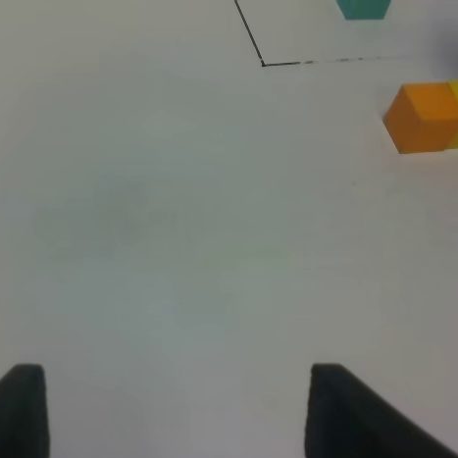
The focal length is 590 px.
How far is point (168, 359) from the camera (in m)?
0.369
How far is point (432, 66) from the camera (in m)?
0.541
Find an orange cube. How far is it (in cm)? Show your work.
Position in the image: (424, 118)
Edges: (426, 83), (426, 151)
Size in the image = 151 - 83 = 68 px
Physical size: about 5.2 cm
Depth = focal length * physical size / size in the image = 590 * 5.2 / 68 = 45.1 cm
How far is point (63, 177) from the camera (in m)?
0.447
